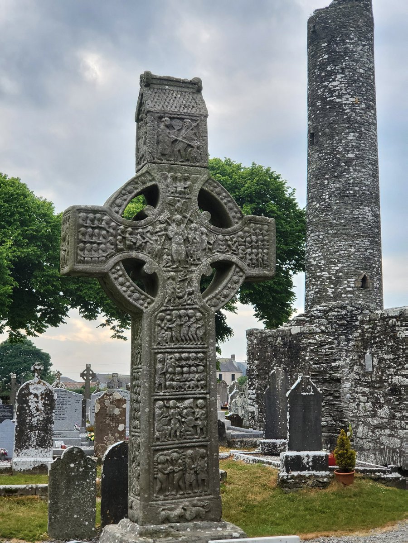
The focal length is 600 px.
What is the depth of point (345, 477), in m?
9.703
